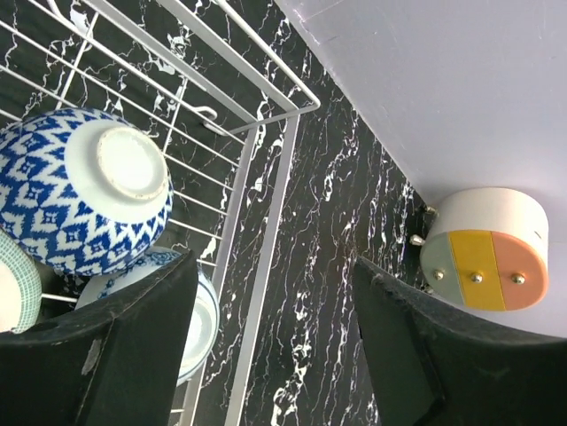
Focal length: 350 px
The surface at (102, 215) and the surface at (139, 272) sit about 62 mm from each other.
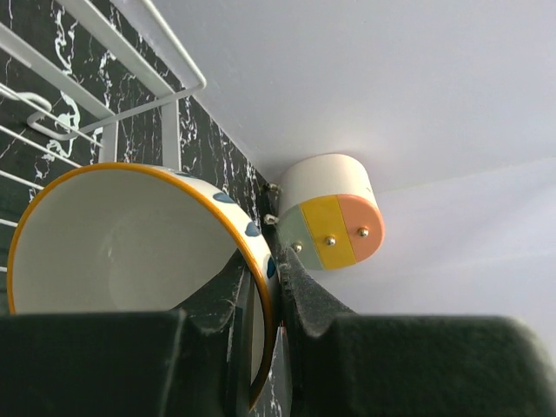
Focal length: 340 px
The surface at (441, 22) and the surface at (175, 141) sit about 477 mm from each other.
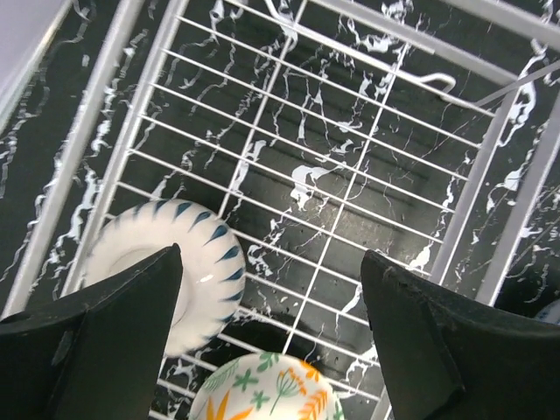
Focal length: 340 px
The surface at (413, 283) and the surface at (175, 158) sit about 248 mm from each other.
